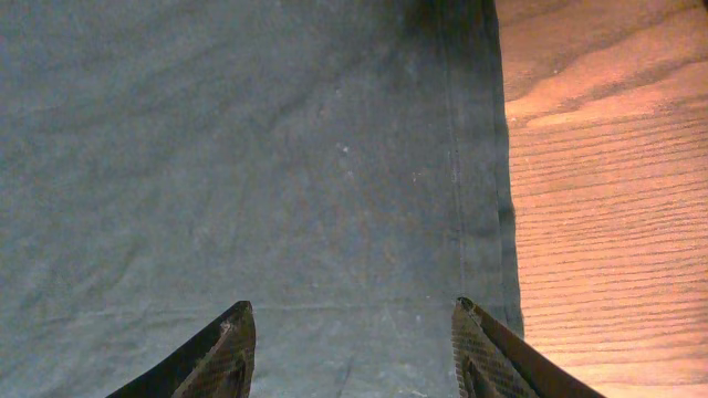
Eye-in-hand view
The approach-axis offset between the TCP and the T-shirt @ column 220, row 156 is 13.5 centimetres.
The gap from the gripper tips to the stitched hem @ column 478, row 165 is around 13.8 centimetres.
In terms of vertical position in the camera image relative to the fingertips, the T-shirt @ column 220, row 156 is further up.
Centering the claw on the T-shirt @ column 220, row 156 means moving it 7.9 centimetres to the left and 0.4 centimetres up.
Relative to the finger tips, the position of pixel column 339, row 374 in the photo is lower.
